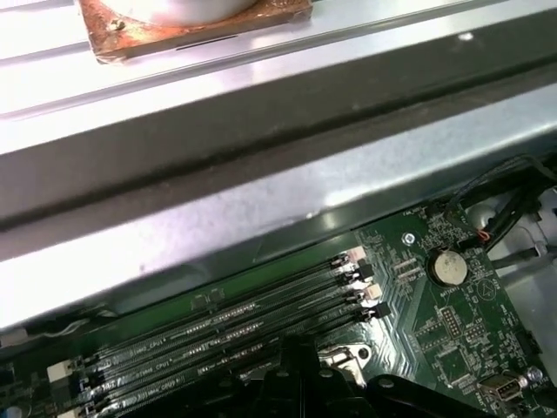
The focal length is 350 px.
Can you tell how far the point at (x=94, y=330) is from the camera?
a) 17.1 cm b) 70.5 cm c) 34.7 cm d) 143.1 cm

a

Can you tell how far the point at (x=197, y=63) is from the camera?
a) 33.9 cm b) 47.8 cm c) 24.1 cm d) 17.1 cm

c

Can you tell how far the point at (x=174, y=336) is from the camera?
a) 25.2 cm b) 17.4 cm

b

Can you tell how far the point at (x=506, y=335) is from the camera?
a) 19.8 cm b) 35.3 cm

a

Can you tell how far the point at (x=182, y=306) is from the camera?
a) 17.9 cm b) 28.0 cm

a

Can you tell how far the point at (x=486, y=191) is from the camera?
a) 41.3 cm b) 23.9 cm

b

